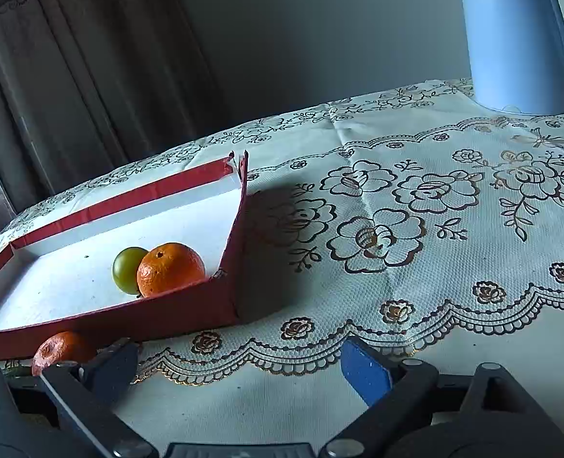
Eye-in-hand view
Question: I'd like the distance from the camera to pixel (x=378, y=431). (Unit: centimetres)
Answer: Roughly 6.1 cm.

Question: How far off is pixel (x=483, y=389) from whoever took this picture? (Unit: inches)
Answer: Roughly 2.9 in.

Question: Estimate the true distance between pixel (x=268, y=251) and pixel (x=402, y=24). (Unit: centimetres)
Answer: Roughly 98.5 cm.

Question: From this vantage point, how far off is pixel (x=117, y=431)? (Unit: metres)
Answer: Roughly 0.056 m.

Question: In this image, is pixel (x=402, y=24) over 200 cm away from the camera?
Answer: No.

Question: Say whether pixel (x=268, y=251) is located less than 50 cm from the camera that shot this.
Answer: Yes.

